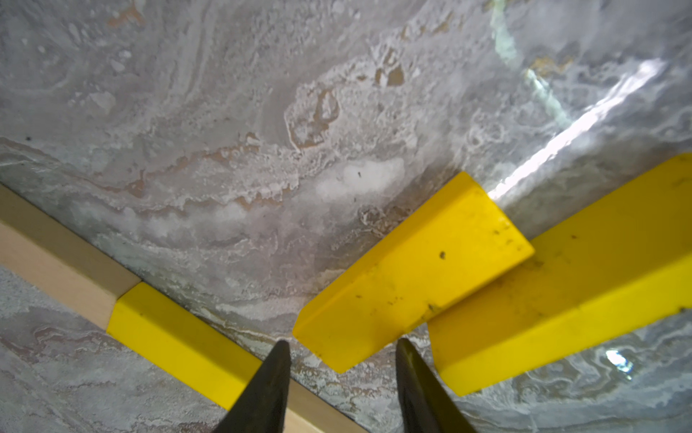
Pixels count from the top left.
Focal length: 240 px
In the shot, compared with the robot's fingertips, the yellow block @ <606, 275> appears higher.
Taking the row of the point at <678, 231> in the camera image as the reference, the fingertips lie below it.
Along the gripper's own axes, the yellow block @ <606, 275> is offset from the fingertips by 6.7 centimeters to the right, 4.7 centimeters up and 1.4 centimeters back.
